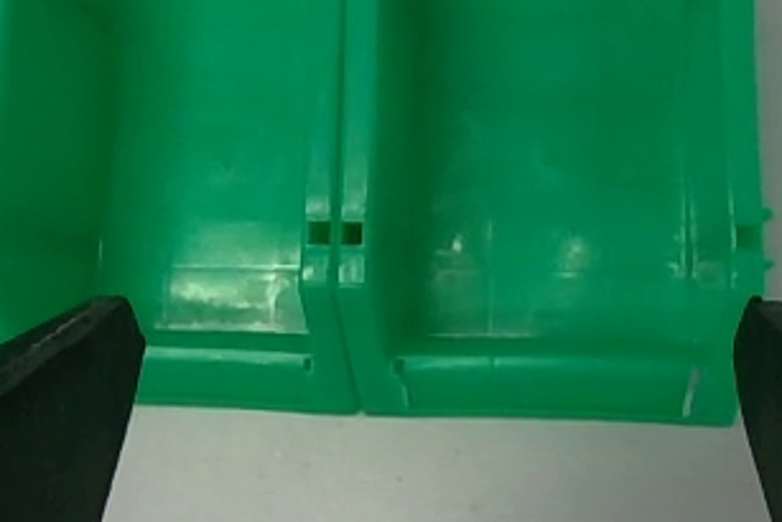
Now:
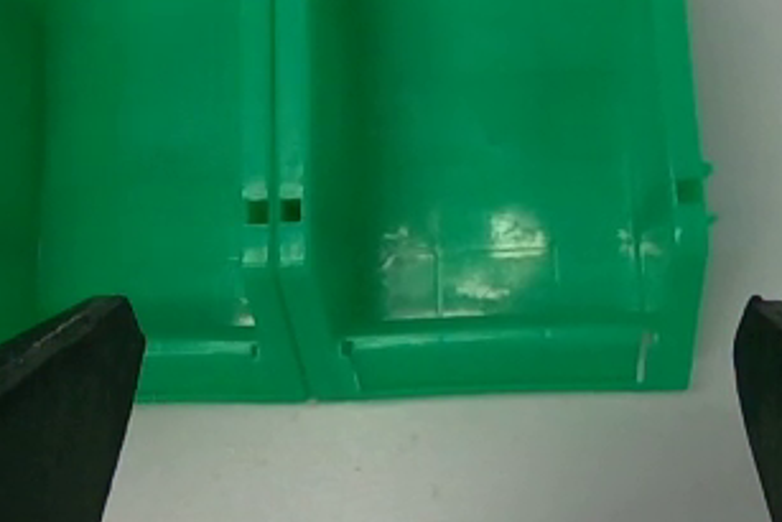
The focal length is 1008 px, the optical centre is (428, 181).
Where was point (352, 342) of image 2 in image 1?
[404, 361]
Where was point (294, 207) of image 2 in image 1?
[355, 230]
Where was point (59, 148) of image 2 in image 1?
[123, 148]
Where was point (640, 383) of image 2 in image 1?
[686, 416]
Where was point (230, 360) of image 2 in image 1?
[284, 371]
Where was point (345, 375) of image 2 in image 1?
[394, 392]
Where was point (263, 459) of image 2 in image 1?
[308, 464]
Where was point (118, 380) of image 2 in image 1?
on the gripper
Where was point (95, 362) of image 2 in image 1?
on the gripper
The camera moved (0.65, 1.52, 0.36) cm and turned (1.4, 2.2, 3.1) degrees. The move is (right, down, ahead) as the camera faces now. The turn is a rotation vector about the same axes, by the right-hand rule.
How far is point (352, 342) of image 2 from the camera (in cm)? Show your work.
Match in image 1: (404, 361)
Lens distortion: small
With the camera's turn undone = (404, 361) rotated by (-1.4, -2.2, -3.1) degrees = (376, 389)
Disparity in y = 389 − 342 = 47 px
Pixels from centre = 389 − 181 = 208 px
Depth = (focal length × move down − pixels from centre × move ahead) ÷ disparity = (1008 × 1.52 − 208 × 0.36) ÷ 47 = (1532.16 − 74.88) ÷ 47 = 1457.28 ÷ 47 = 31.0 cm
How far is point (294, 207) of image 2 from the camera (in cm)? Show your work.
Match in image 1: (355, 230)
Lens distortion: small
With the camera's turn undone = (355, 230) rotated by (-1.4, -2.2, -3.1) degrees = (319, 260)
Disparity in y = 260 − 207 = 53 px
Pixels from centre = 260 − 181 = 79 px
Depth = (focal length × move down − pixels from centre × move ahead) ÷ disparity = (1008 × 1.52 − 79 × 0.36) ÷ 53 = (1532.16 − 28.44) ÷ 53 = 1503.72 ÷ 53 = 28.4 cm
